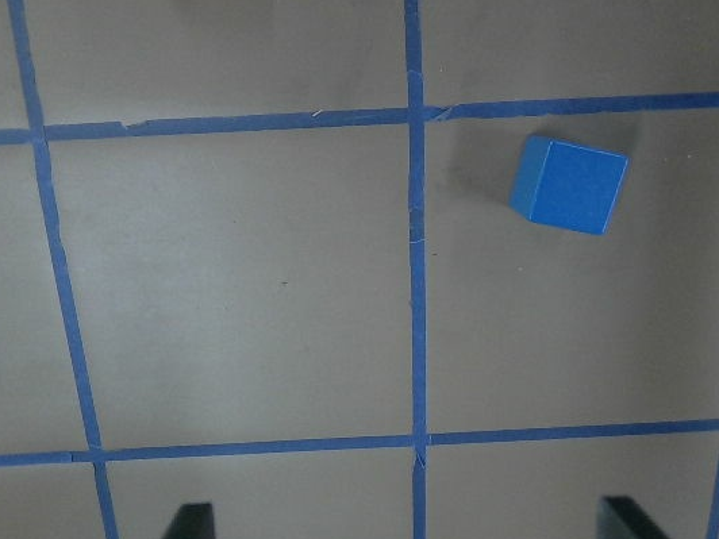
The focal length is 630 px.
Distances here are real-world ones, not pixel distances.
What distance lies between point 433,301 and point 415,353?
4.1 cm

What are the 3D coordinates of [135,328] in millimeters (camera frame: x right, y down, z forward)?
(-158, 42, 443)

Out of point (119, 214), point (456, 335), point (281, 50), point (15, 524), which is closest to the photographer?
point (281, 50)

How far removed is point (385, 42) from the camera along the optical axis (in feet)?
1.298

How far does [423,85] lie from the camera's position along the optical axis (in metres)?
0.403

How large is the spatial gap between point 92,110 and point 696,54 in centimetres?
38.5

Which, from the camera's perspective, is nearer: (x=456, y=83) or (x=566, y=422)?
(x=456, y=83)

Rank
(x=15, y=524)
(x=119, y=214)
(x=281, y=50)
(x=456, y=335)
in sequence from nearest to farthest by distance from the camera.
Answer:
(x=281, y=50)
(x=119, y=214)
(x=456, y=335)
(x=15, y=524)

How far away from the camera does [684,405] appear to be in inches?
18.47

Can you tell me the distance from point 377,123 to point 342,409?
0.207 metres

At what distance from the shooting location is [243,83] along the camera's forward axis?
0.400m

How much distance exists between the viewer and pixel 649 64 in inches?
15.85

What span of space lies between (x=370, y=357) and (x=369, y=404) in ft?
0.125

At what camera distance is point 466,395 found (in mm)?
463

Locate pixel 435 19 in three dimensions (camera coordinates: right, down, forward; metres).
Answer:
(0.047, -0.154, 0.393)

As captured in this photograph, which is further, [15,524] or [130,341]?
[15,524]

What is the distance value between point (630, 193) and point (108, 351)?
37.8cm

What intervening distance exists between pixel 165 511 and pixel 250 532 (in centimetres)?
6.9

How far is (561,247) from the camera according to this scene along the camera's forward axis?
1.424 feet

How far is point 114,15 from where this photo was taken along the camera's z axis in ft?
1.271

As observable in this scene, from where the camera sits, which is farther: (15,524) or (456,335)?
(15,524)

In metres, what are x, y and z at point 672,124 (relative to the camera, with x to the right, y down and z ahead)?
(0.204, -0.094, 0.413)

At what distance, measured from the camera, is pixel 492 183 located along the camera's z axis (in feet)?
1.380
